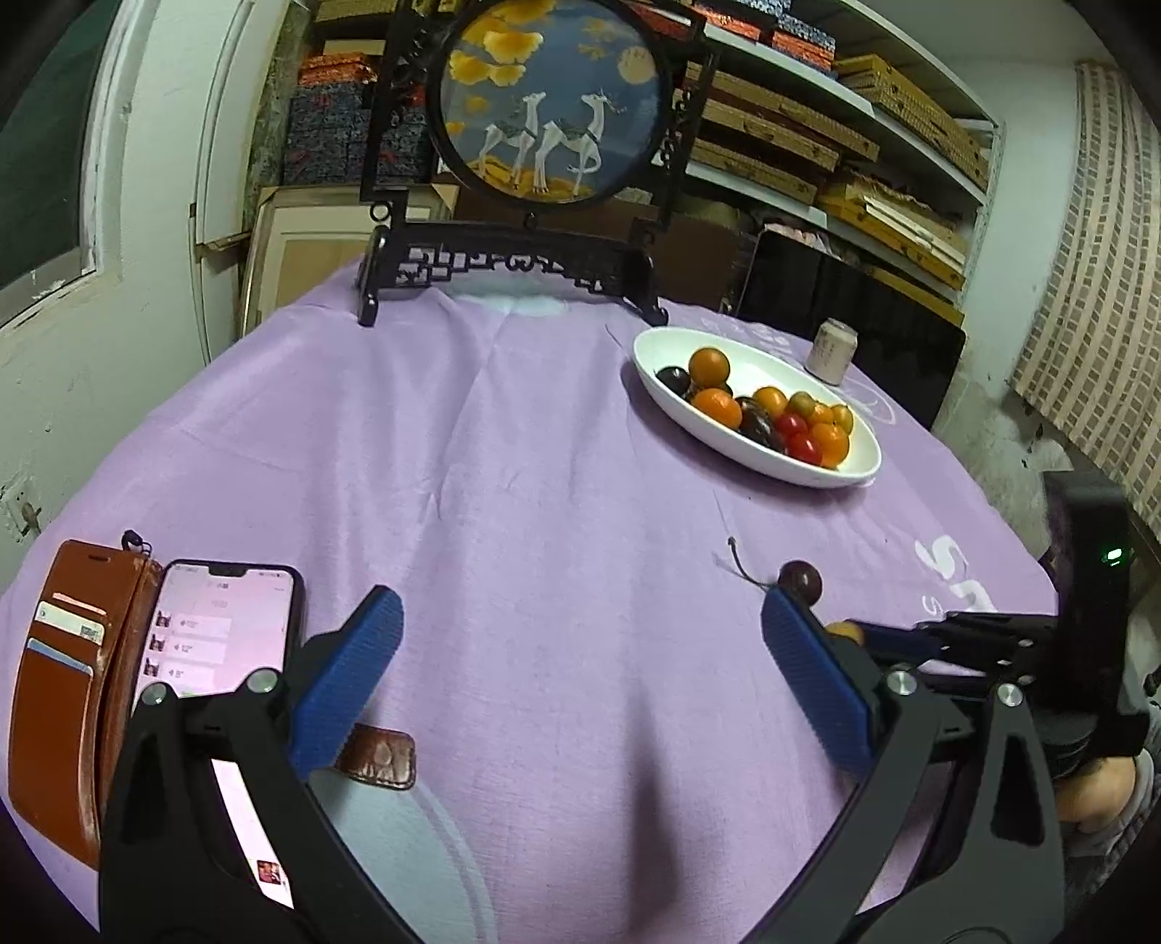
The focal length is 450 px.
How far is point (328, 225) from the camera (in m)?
1.01
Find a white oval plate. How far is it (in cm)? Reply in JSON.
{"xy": [659, 348], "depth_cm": 43.3}
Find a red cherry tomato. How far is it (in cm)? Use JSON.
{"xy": [800, 447], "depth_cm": 32.1}
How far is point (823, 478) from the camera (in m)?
0.29
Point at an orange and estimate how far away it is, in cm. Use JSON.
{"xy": [715, 401], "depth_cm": 30.4}
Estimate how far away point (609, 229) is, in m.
1.16
